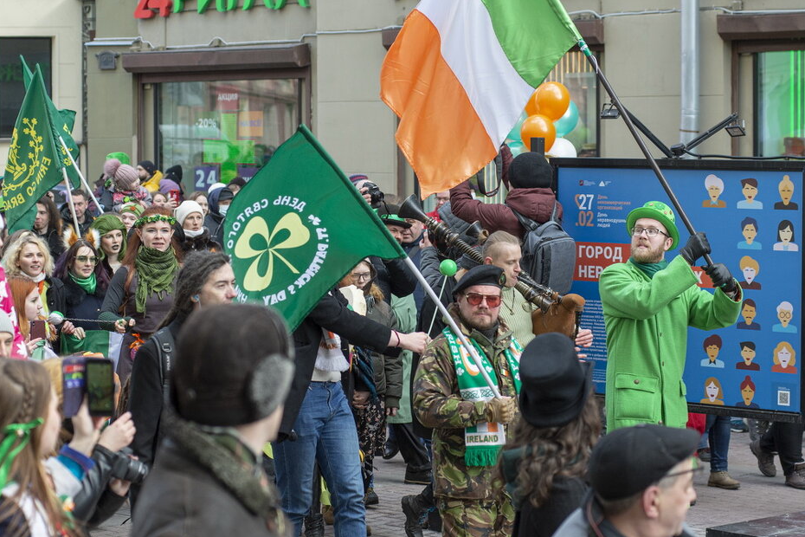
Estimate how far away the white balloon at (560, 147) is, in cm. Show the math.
Edge pixels: (546, 154), (577, 154)
Real span ≈ 28.4 cm
Apparent span = 577 - 546 = 31 px
Focal length ≈ 1450 px
Distance from the camera = focal length * real span / apparent span = 1450 * 28.4 / 31 = 1328.4 cm
